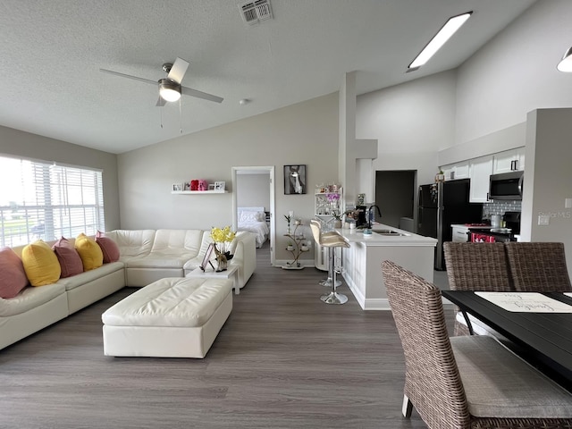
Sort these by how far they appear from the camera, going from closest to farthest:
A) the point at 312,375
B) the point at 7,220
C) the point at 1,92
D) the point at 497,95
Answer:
the point at 312,375
the point at 1,92
the point at 7,220
the point at 497,95

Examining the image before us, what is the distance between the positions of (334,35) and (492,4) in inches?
91.1

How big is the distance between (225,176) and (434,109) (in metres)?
4.78

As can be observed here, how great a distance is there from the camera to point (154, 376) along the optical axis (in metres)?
1.89

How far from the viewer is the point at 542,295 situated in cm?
149

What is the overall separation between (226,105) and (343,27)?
217 centimetres

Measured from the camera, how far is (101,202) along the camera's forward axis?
4.78 metres

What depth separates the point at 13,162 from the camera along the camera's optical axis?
3.26 metres

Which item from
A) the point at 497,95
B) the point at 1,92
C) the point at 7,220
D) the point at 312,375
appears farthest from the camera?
the point at 497,95

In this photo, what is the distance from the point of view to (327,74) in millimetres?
3996

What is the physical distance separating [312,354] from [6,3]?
354cm

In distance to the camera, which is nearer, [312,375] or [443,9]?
[312,375]

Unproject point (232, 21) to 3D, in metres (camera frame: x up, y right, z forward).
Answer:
(1.89, -0.52, 2.40)

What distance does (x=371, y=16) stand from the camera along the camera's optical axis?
280cm

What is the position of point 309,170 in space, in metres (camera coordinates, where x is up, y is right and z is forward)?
(0.89, 0.48, 4.92)

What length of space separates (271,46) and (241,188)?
5.82 metres

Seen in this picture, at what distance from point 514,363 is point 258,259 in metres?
4.67

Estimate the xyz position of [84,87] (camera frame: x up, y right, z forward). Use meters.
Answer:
(1.47, -2.33, 2.83)

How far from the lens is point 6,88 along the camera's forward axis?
8.30 ft

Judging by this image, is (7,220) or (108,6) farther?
(7,220)

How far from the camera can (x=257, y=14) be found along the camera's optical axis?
2385mm

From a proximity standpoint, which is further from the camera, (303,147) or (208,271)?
(303,147)

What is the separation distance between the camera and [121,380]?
1854 mm
